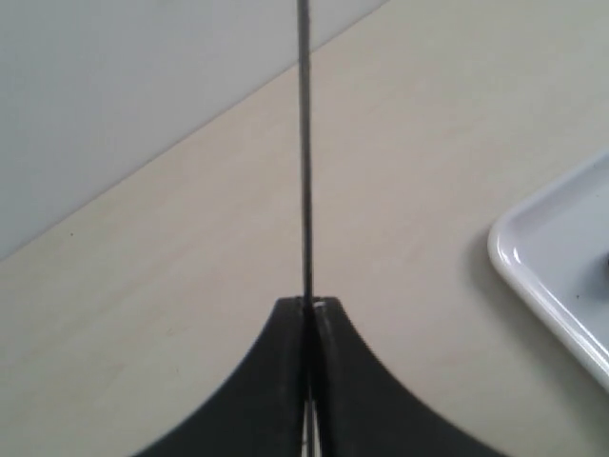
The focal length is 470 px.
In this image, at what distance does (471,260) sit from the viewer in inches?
12.14

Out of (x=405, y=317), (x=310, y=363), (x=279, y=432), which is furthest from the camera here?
(x=405, y=317)

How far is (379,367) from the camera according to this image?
8.3cm

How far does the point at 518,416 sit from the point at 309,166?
0.220 meters

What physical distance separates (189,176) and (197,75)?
3.43 inches

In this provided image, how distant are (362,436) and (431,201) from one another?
29.0 centimetres

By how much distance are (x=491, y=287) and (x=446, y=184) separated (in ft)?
0.270

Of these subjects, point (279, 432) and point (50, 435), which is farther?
point (50, 435)

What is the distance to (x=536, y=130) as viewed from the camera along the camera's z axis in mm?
347

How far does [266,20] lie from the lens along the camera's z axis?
41.1 centimetres

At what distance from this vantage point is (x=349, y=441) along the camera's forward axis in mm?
61

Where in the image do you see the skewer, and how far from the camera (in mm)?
(304, 143), 390 mm

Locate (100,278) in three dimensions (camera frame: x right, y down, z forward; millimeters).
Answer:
(-160, 56, 373)

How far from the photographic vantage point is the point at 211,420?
2.64 inches

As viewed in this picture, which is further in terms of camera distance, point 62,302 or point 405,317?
point 62,302

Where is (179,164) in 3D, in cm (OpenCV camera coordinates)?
(-11.0, -3.8, 41.8)

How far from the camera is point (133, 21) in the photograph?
34.6cm

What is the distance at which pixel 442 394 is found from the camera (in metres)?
0.272
